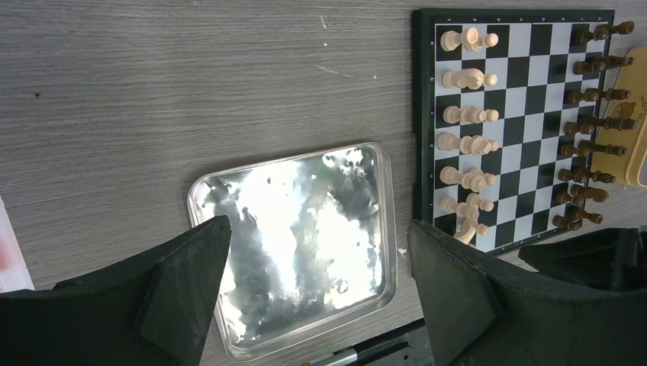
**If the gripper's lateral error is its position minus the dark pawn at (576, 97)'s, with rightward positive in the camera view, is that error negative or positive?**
Negative.

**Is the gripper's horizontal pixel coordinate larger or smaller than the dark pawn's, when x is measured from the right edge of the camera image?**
Larger.

